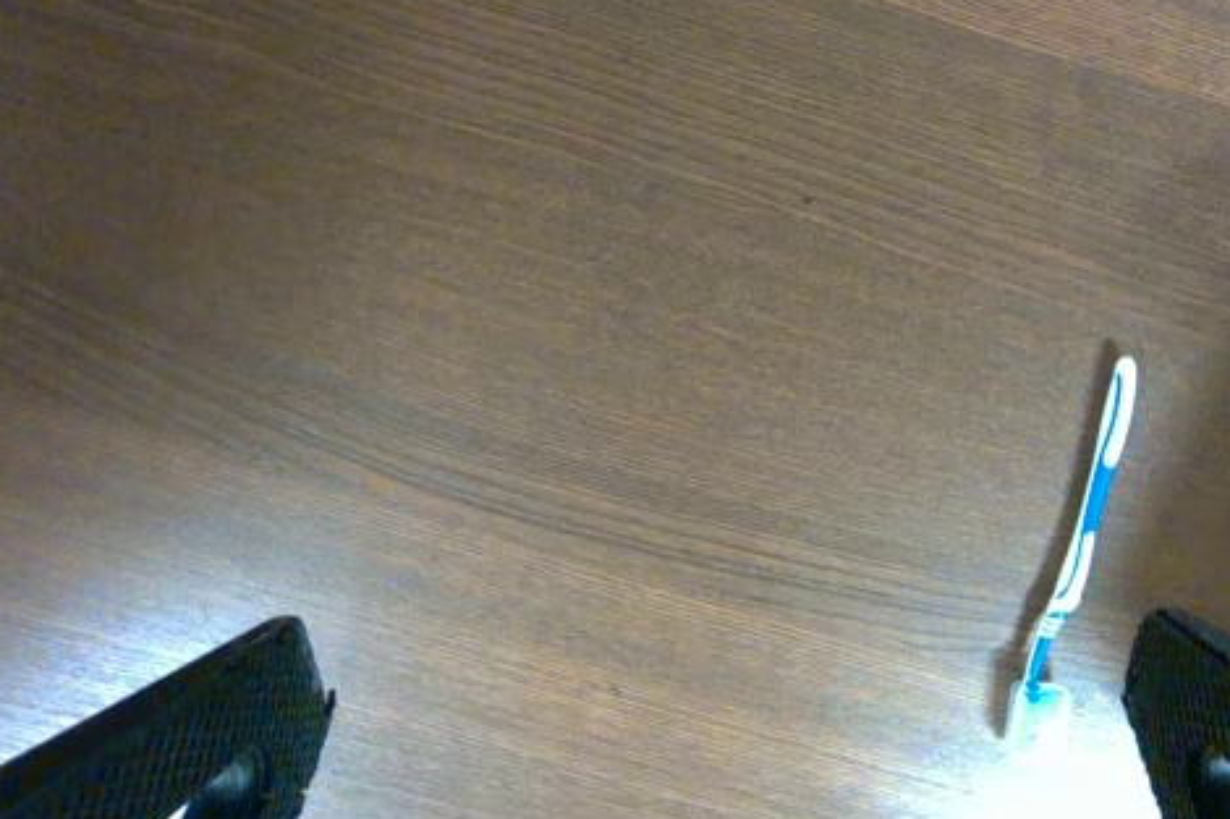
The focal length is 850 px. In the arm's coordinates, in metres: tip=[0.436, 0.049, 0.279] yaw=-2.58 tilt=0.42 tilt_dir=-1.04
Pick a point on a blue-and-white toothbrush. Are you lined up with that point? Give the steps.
Blue-and-white toothbrush: at (1037, 728)
Where the gripper would land: (724, 411)
Gap right in the picture ≈ 0.146 m
Gap up in the picture ≈ -0.147 m
Picture right, in the arm's axes = (cos(yaw), sin(yaw)) = (cos(-2.58), sin(-2.58)) = (-0.846, -0.533)
Picture up, in the arm's axes = (-sin(yaw), cos(yaw)) = (0.533, -0.846)
Move = gap right × picture right + gap up × picture up = 0.146 × (-0.846, -0.533) + (-0.147) × (0.533, -0.846) = (-0.202, 0.047) m
Target = tip + move = (0.436, 0.049) + (-0.202, 0.047) = (0.234, 0.096) m
Distance to move = √((-0.202)² + 0.047²) = 0.207 m
Lined up (within 0.02 m)? 0.207 ≥ 0.02, so no
